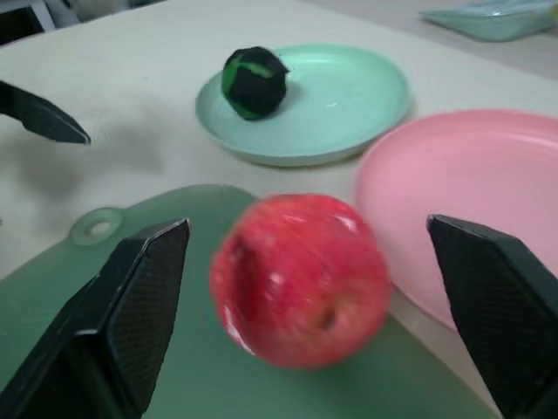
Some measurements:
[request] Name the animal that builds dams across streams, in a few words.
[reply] The beaver
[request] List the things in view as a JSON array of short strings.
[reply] ["red apple", "green board", "pink plate", "mint-green plate", "dark green and black round object", "teal container", "black gripper fingers", "white table"]
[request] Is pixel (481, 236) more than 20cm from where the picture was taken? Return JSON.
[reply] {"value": false}
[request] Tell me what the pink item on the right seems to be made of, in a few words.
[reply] Probably plastic
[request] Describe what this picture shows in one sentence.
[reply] A robot gripper's black fingers are on either side of a red apple above a green board, with a pink plate and a mint-green plate holding a dark green and black object on the white table.
